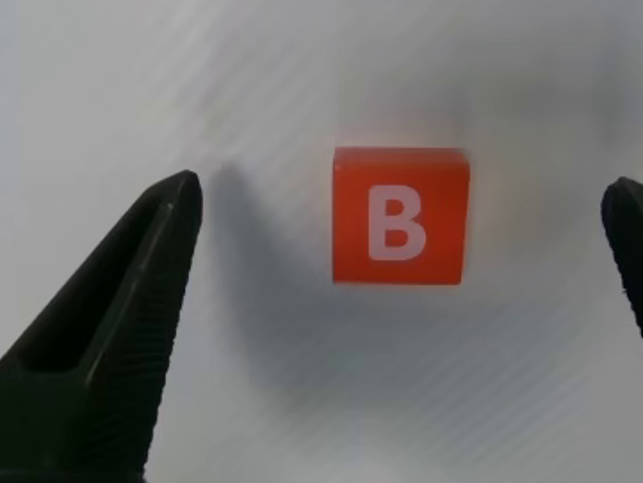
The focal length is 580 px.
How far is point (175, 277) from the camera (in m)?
0.112
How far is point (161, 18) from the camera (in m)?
0.129
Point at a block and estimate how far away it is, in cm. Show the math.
Pixel: (401, 188)
Edge pixels: (401, 148), (401, 284)
Apparent span = 284 - 148 = 136 px
Physical span ≈ 3.1 cm
Depth = focal length * physical span / apparent span = 580 * 3.1 / 136 = 13.2 cm
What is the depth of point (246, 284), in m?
0.150
